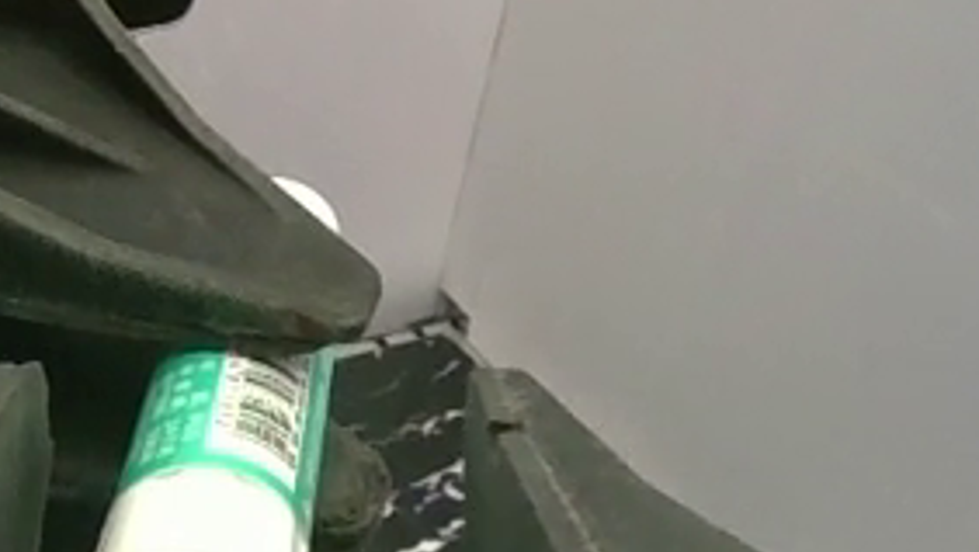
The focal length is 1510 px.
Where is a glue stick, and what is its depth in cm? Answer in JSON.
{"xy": [206, 543], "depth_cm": 13.0}
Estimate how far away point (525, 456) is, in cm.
11.3
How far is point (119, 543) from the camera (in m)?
0.133
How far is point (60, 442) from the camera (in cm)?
17.6
